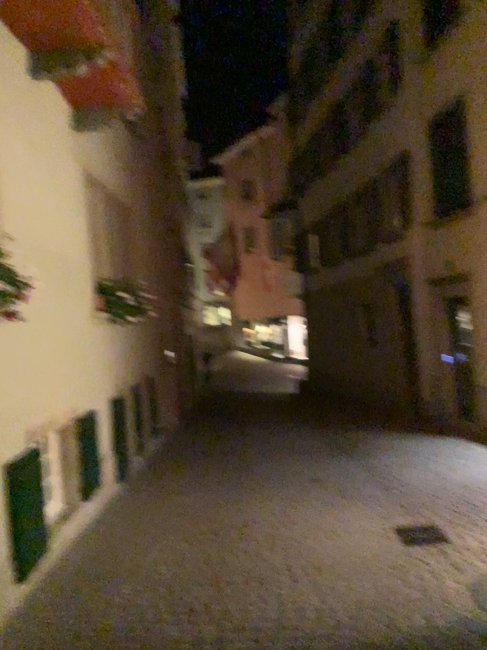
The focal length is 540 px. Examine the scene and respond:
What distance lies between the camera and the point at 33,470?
3738 millimetres

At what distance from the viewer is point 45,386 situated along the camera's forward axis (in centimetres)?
431

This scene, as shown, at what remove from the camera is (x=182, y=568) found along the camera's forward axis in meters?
4.25

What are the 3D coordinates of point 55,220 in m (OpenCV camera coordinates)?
(-1.56, -0.81, 4.53)

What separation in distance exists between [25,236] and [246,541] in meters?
3.16

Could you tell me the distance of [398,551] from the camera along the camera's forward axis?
444 cm

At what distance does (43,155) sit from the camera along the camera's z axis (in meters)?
4.35

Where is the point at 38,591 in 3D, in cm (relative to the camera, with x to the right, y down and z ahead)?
(-148, 199, 394)

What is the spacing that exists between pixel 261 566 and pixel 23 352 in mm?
2431

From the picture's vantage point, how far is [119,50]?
4.50 meters

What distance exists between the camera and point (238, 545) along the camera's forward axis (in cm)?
471

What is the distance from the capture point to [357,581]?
3889 mm

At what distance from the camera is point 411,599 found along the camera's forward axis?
141 inches

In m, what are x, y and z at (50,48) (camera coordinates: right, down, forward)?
(-1.50, -2.11, 4.26)

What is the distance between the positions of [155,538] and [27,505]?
1664 millimetres
